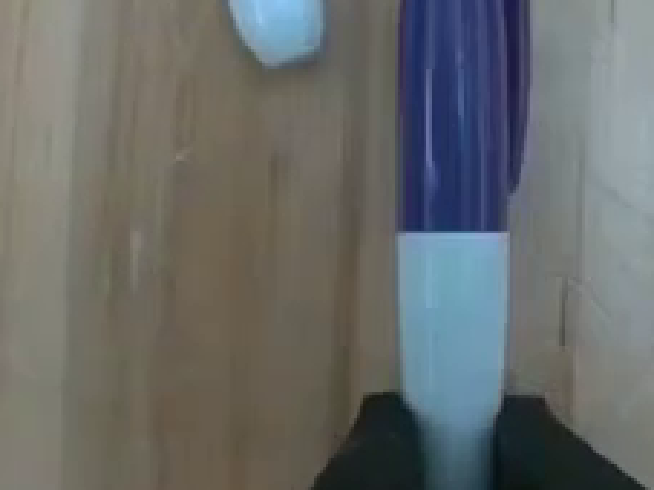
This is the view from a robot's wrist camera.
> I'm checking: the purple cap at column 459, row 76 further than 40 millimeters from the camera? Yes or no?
Yes.
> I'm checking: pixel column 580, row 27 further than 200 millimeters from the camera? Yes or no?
No.
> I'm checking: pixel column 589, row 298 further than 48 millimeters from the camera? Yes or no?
Yes.
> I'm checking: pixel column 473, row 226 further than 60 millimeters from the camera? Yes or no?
Yes.
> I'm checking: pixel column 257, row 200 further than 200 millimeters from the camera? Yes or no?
No.
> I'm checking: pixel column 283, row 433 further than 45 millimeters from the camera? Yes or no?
Yes.
